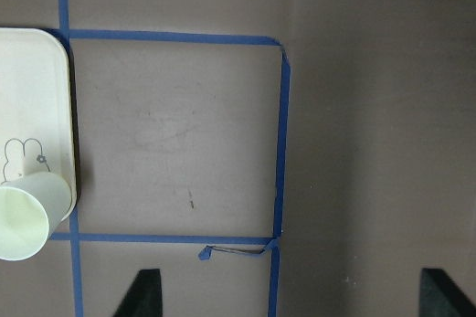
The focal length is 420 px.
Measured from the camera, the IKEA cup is 434 mm away.
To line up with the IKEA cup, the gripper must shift left.
